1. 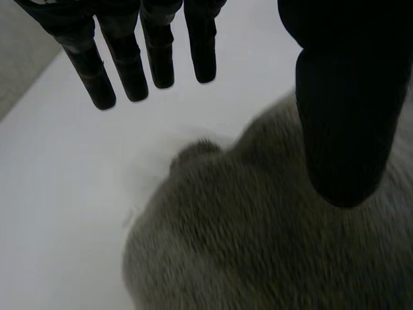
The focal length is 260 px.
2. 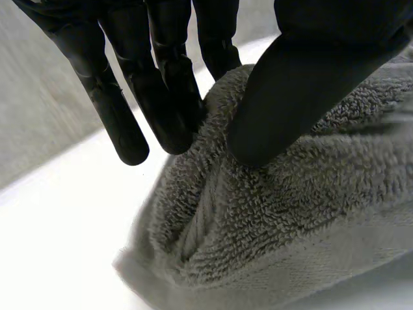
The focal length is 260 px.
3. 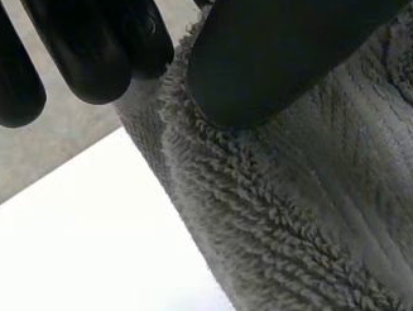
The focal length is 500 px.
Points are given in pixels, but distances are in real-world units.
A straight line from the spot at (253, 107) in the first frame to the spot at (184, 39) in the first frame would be 21.2 centimetres long.
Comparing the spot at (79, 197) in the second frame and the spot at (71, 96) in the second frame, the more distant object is the spot at (71, 96) in the second frame.
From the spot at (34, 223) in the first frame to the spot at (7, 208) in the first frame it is 9.0 centimetres.
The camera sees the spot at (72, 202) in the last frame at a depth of 59.8 centimetres.
